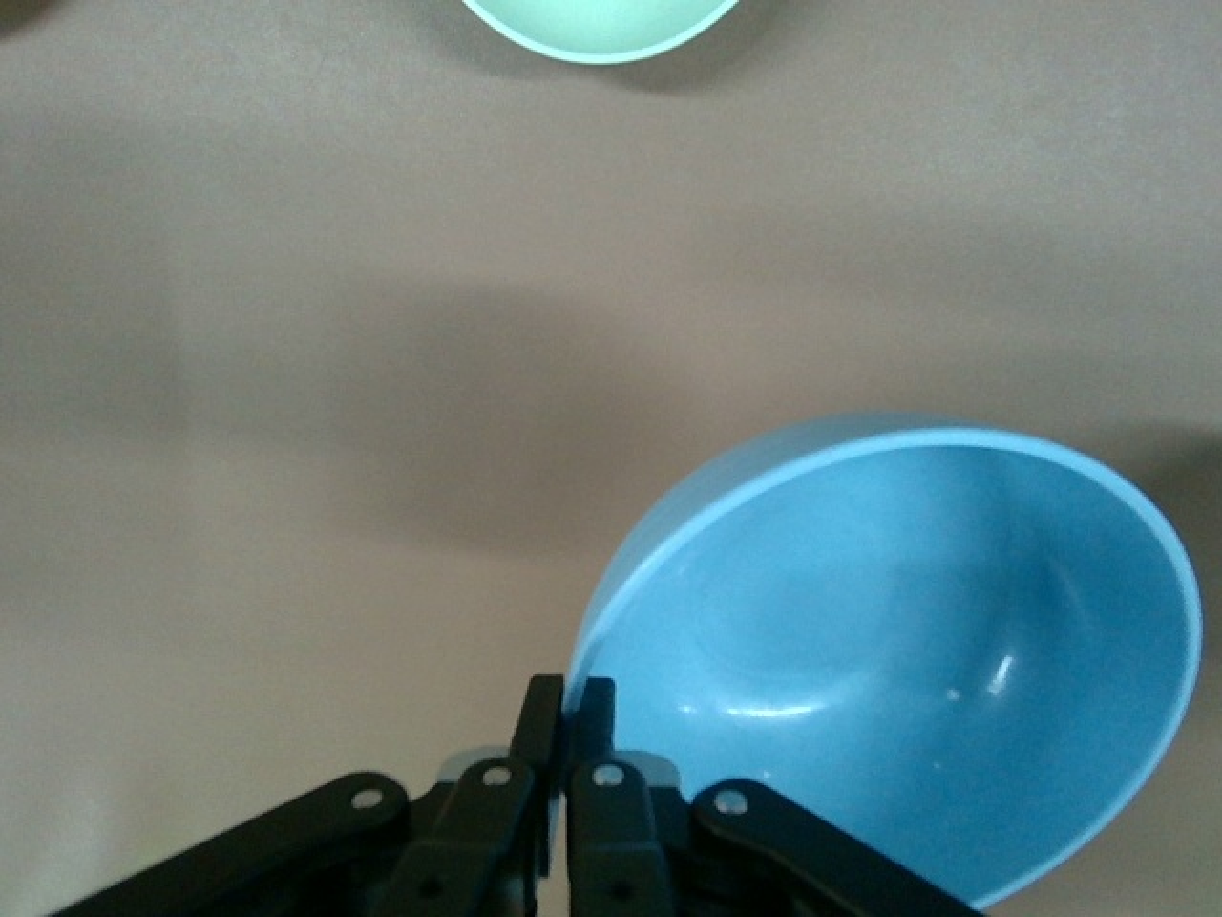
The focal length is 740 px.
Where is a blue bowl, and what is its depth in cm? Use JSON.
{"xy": [923, 625], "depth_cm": 19.5}
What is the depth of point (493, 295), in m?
0.35
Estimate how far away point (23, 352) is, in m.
0.37
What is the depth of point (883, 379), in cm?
35.6
